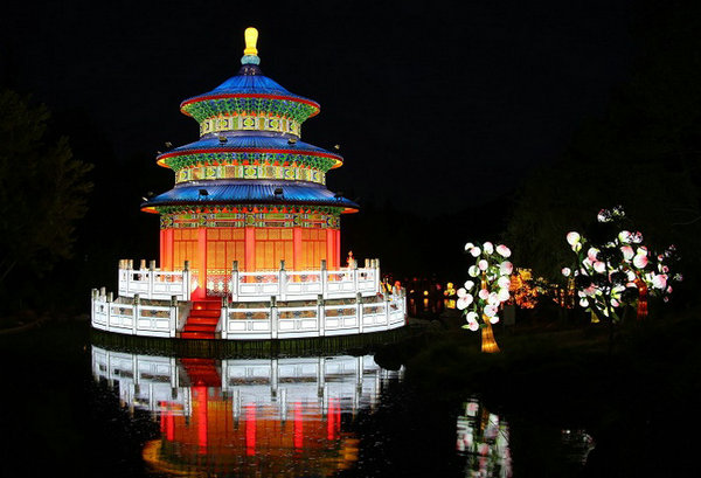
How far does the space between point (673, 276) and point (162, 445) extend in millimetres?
15074

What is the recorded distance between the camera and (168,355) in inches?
817

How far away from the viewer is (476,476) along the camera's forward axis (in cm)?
943

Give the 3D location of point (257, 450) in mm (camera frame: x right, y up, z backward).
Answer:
(-1279, -2911, -10648)

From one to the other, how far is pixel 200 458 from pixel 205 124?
20248 mm

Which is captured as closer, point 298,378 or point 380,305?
point 298,378

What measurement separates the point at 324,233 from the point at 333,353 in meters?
7.27

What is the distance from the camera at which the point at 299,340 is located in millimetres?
21328

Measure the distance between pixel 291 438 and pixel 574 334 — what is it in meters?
13.1

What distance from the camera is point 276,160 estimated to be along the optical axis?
88.5 ft

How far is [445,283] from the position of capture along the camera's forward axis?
198 feet

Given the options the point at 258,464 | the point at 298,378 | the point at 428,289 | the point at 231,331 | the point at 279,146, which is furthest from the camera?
the point at 428,289

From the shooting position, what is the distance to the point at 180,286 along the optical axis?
78.1ft

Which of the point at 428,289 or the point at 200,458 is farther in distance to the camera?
the point at 428,289

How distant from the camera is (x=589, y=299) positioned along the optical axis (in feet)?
67.4

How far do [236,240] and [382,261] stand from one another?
115 ft

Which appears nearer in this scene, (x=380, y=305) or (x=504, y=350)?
(x=504, y=350)

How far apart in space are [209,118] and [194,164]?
214cm

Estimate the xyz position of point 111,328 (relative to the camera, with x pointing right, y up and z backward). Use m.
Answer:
(-7.36, -2.77, -23.81)

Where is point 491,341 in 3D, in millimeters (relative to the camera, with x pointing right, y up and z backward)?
(3305, -2414, -18156)

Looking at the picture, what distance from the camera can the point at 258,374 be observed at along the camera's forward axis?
1753cm

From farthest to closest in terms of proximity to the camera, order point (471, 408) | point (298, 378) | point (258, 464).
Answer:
point (298, 378)
point (471, 408)
point (258, 464)

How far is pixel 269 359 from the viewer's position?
20.0 m
